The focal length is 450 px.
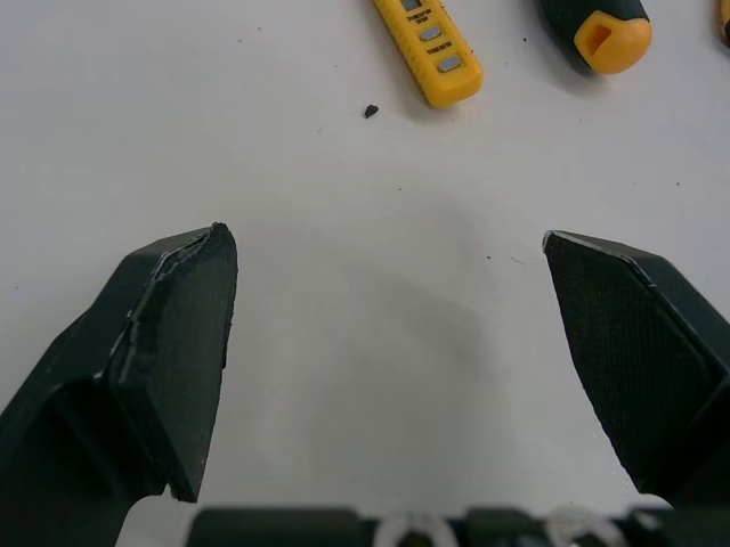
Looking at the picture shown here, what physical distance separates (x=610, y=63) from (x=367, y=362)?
133mm

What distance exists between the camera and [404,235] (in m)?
0.123

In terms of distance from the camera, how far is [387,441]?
0.097 m

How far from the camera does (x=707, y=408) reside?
0.186 feet

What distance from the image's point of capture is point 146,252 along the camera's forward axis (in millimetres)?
72

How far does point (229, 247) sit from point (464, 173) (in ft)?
0.241

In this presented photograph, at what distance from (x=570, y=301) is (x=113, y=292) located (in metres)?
0.081

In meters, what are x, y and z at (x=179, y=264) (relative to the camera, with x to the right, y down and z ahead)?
(-0.029, -0.001, 0.070)

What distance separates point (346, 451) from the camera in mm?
95

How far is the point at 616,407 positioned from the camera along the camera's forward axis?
0.238 ft

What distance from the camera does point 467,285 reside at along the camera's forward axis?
11.7cm

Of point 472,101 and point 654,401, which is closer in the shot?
point 654,401

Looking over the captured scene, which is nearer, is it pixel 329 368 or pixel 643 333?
pixel 643 333

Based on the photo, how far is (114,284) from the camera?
0.065 meters

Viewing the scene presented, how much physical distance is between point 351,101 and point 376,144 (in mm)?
19

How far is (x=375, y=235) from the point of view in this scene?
0.401 feet

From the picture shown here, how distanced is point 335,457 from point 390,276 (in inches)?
1.82

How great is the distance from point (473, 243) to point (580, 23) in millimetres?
97

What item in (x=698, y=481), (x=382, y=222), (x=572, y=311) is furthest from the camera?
(x=382, y=222)

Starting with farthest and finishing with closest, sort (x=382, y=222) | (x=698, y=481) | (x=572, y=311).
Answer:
(x=382, y=222) > (x=572, y=311) > (x=698, y=481)

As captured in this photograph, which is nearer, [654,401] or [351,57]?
[654,401]

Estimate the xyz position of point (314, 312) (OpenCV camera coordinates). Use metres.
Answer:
(-0.013, 0.010, 0.110)

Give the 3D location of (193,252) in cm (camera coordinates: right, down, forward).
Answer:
(-2.9, -0.4, 7.5)
